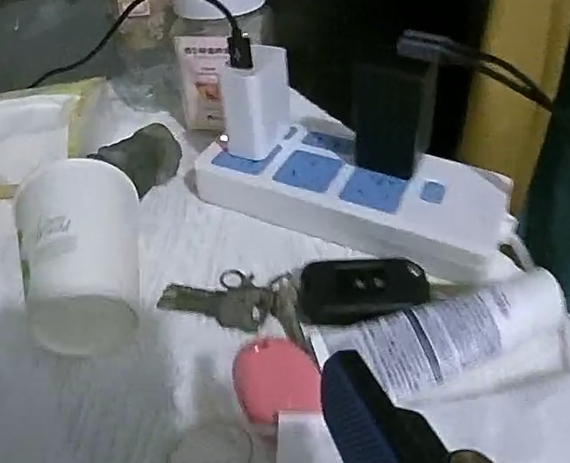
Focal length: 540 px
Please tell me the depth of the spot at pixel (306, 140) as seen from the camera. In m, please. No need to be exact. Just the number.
0.34

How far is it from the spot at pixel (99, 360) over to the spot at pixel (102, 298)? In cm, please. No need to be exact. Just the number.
4

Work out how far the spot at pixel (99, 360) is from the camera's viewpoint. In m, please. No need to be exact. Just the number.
0.25

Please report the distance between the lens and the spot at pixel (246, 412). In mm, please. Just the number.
231

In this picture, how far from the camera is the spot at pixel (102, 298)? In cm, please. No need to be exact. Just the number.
23

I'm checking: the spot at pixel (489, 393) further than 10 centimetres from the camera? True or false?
True

